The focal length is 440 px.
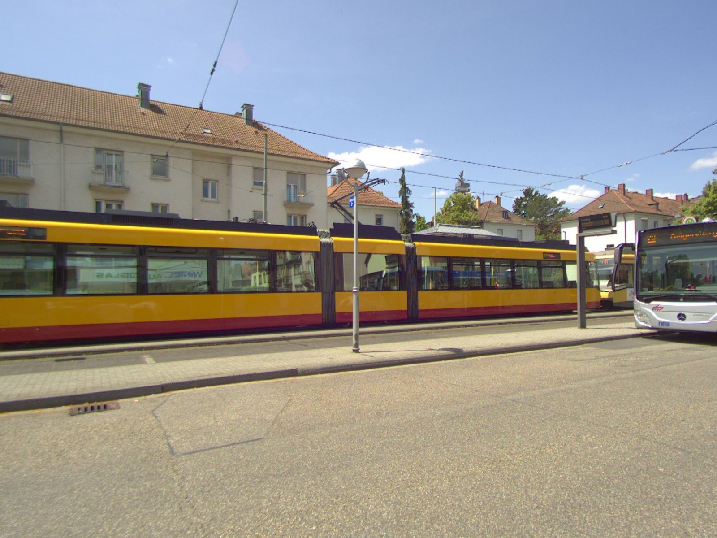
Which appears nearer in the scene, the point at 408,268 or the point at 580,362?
the point at 580,362

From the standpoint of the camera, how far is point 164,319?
1160cm

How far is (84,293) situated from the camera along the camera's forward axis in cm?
1066

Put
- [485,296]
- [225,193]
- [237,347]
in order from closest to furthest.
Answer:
[237,347]
[485,296]
[225,193]

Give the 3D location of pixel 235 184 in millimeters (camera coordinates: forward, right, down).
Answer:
(29852, -8368, -5505)

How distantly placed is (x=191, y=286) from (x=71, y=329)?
2.92 metres

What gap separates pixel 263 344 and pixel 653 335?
33.3ft

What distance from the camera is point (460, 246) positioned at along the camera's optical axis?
57.3 ft

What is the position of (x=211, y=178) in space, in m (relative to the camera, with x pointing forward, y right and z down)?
(29.82, -9.95, -5.92)

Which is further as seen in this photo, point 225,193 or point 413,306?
point 225,193

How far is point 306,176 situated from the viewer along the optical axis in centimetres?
3269

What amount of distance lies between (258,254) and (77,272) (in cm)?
599

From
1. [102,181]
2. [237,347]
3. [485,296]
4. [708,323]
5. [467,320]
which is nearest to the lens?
[237,347]

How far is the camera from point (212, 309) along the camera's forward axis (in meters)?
12.3

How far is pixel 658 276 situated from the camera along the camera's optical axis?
1330 centimetres

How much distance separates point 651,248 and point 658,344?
3.13m

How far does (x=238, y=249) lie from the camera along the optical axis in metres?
15.0

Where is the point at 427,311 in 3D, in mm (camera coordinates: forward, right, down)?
(16388, 2547, 1511)

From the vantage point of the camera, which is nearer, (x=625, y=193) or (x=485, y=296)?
(x=485, y=296)

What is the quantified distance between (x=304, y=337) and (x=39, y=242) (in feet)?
25.7

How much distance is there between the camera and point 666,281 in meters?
12.6

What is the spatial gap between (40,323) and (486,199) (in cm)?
7414

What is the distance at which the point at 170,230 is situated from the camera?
38.7 ft
